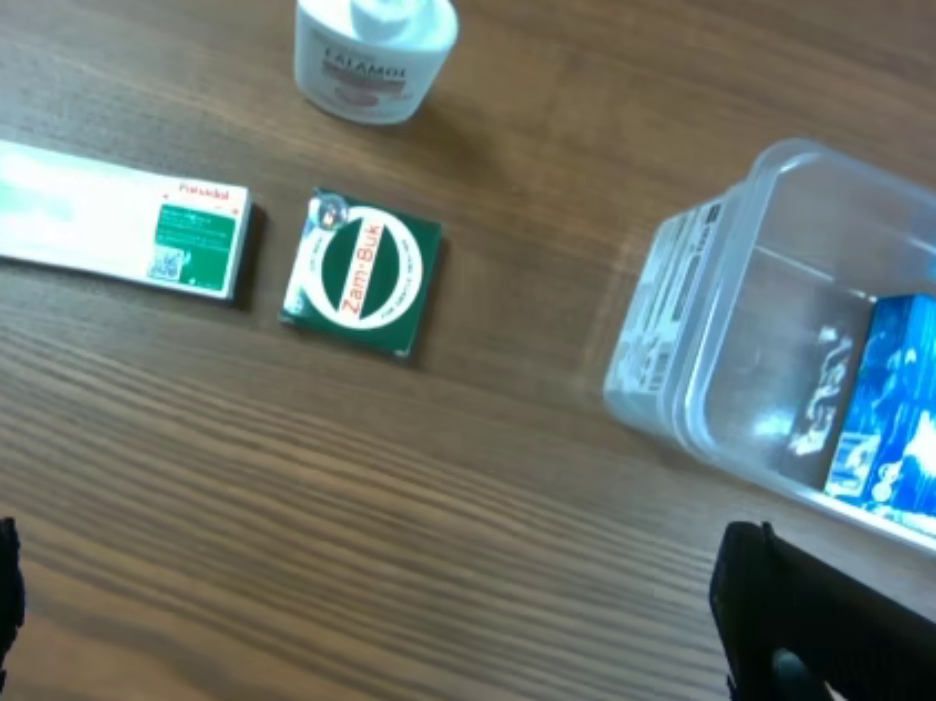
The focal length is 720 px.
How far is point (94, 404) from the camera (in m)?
0.34
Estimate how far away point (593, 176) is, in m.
0.37
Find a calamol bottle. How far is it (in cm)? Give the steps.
Position in the image: (378, 23)
Edges: (298, 13), (455, 13)
Span in the image = 455 - 298 = 157 px
Physical span ≈ 5.9 cm
Depth = focal length * physical span / span in the image = 720 * 5.9 / 157 = 27.1 cm
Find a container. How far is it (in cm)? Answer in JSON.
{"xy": [826, 236], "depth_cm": 33.9}
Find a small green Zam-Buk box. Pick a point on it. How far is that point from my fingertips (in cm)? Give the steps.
Where the fingertips would meet: at (364, 557), depth ≈ 9.5 cm
Small green Zam-Buk box: at (367, 254), depth ≈ 33.0 cm
Forward = object depth - fingertip depth = 33.0 - 9.5 = 23.5 cm
Right of the fingertips ≈ -0.1 cm
Down from the fingertips ≈ -5.6 cm
Distance = sqrt(forward^2 + right^2 + down^2) = sqrt(23.5^2 + (-0.1)^2 + (-5.6)^2) = 24.2 cm
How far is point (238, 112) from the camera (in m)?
0.35
